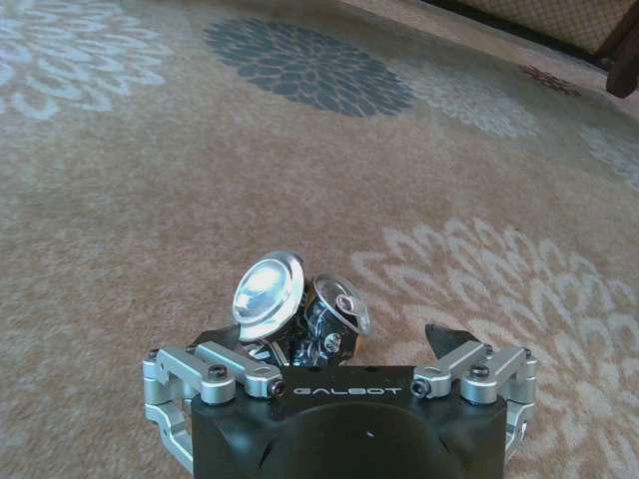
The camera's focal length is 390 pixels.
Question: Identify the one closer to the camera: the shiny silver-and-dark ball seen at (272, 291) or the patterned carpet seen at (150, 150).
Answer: The shiny silver-and-dark ball.

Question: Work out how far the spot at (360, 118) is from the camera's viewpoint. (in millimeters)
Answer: 579 millimeters.

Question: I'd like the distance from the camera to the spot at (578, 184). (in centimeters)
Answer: 64.8 centimeters.

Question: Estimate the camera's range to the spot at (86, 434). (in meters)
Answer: 0.201 meters.

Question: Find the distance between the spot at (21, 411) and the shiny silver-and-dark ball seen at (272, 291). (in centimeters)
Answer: 14.2 centimeters.

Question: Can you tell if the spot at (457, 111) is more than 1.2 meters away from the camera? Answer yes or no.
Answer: No.

